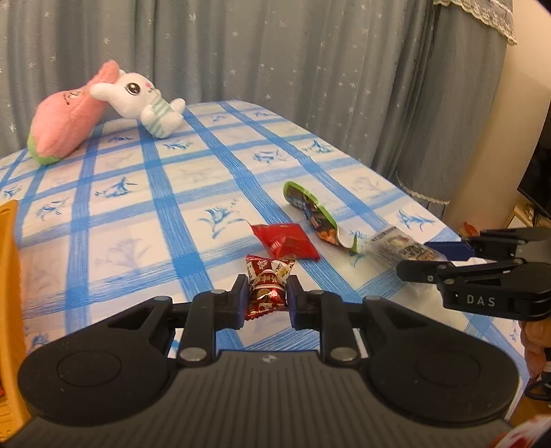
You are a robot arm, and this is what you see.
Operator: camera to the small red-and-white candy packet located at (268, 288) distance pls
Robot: 13.8 cm.
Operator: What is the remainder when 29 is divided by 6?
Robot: Five
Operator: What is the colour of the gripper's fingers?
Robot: Black
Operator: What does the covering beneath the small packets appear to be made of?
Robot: Printed fabric
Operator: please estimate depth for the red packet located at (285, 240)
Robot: 22.8 cm.
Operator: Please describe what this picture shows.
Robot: A black robotic gripper holds a small wrapped item above a patterned cloth surface on which several other small packets lie, with two plush toys in the background.
